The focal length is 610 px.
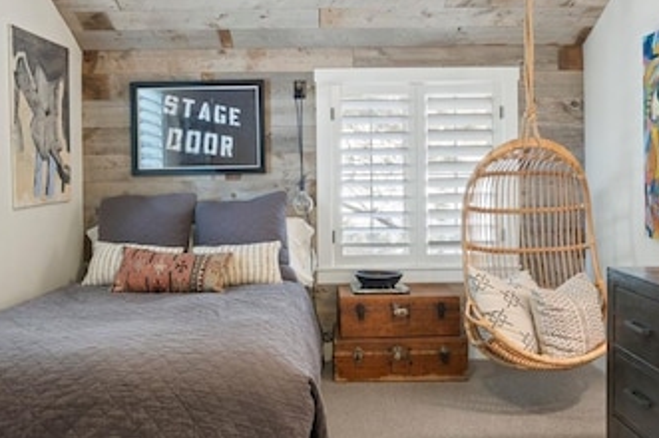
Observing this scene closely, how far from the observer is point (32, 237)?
3.41 metres

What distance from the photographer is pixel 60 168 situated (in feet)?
12.2

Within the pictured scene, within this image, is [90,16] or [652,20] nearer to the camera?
[652,20]

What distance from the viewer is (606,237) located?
3.88m

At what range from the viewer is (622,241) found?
3.65 metres

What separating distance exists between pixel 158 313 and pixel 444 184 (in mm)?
2109

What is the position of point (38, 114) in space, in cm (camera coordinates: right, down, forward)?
(-164, -59, 342)

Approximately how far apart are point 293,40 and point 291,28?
118mm

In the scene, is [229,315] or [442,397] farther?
[442,397]

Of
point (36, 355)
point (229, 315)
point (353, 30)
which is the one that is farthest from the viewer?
point (353, 30)

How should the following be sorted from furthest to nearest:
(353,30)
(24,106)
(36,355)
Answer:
(353,30), (24,106), (36,355)

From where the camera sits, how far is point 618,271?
2332 millimetres

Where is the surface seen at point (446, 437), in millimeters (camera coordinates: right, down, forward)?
(559, 1030, 2971)

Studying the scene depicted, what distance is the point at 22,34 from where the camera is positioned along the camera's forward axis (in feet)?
10.6

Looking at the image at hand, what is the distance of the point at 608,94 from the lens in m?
3.71

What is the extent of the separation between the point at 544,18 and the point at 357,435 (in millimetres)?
2727

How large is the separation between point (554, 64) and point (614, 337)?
2327 millimetres

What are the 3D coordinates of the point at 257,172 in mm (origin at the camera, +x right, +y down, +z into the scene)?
(-483, -322, 4107)

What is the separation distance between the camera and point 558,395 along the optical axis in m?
3.49

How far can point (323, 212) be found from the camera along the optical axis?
410 cm

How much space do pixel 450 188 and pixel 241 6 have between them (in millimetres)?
1771

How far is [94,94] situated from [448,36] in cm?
241
